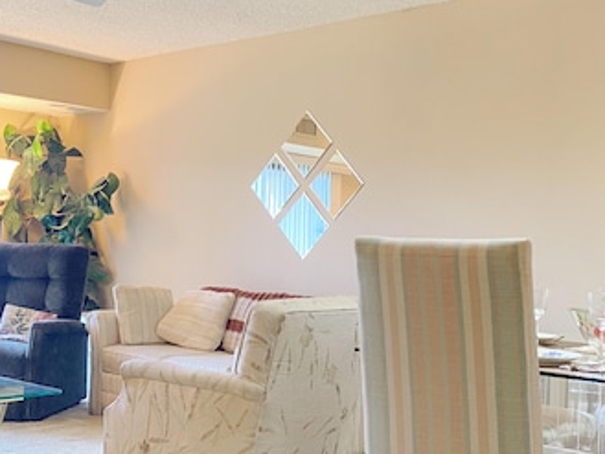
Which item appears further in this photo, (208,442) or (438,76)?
(438,76)

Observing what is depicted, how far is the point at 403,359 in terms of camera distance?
1968mm

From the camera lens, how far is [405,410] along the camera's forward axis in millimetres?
1991

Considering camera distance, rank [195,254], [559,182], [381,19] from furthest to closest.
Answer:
1. [195,254]
2. [381,19]
3. [559,182]

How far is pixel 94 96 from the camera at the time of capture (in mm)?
6637

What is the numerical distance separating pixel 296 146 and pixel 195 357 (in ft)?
5.04

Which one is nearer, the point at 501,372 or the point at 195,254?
the point at 501,372

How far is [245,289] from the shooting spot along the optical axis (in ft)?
18.7

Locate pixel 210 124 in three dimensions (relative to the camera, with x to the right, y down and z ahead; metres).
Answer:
(-0.65, -0.73, 5.98)

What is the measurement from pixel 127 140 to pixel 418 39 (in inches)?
105

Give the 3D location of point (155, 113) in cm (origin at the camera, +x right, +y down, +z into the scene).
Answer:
(-110, -86, 637)

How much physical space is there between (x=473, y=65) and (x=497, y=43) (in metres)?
0.18

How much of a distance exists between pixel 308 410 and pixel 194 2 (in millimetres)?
2682

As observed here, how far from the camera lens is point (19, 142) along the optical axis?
6.52 metres

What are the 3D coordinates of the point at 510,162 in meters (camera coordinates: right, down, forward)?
(1.10, -0.34, 4.48)

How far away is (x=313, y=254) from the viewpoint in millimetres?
5366

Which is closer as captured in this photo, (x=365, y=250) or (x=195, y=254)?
(x=365, y=250)

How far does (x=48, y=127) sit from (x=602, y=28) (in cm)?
420

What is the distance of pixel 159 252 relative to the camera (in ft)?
20.7

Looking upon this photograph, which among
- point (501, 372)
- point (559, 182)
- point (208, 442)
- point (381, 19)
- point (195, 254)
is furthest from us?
point (195, 254)

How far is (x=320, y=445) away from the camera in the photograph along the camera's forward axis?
10.9ft

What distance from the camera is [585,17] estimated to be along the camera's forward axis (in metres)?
4.23

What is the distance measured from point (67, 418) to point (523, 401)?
3917 millimetres
